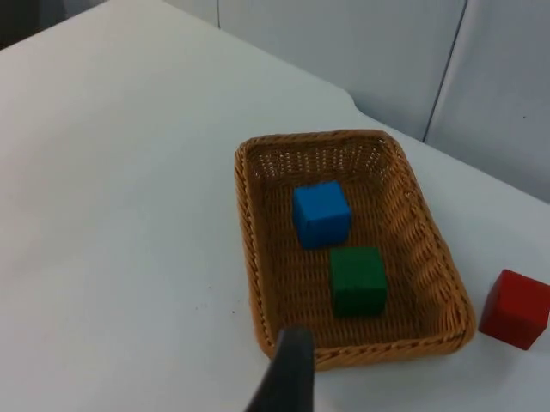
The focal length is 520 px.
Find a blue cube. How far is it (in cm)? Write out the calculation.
Position in the image: (321, 214)
Edges: (316, 185), (327, 245)
Size in the image = √((327 − 316)² + (245 − 185)²) = 61 px
Real size ≈ 6.8 cm
Distance from the camera = focal length × real size ÷ size in the image = 520 × 6.8 ÷ 61 = 58.0 cm
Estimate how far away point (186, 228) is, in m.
0.61
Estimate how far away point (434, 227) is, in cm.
53.3
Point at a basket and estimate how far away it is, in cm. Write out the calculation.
Position in the image: (428, 319)
Edges: (245, 259), (440, 234)
Size in the image = √((440 − 245)² + (259 − 234)²) = 197 px
Real size ≈ 19.6 cm
Distance from the camera = focal length × real size ÷ size in the image = 520 × 19.6 ÷ 197 = 51.7 cm
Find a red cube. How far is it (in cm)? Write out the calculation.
Position in the image: (516, 311)
Edges: (505, 341), (529, 278)
Size in the image = √((529 − 505)² + (341 − 278)²) = 67 px
Real size ≈ 6.6 cm
Distance from the camera = focal length × real size ÷ size in the image = 520 × 6.6 ÷ 67 = 51.2 cm
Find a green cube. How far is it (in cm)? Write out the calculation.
Position in the image: (357, 276)
Edges: (356, 247), (360, 315)
Size in the image = √((360 − 356)² + (315 − 247)²) = 68 px
Real size ≈ 6.7 cm
Distance from the camera = focal length × real size ÷ size in the image = 520 × 6.7 ÷ 68 = 51.2 cm
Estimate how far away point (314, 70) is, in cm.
80.3
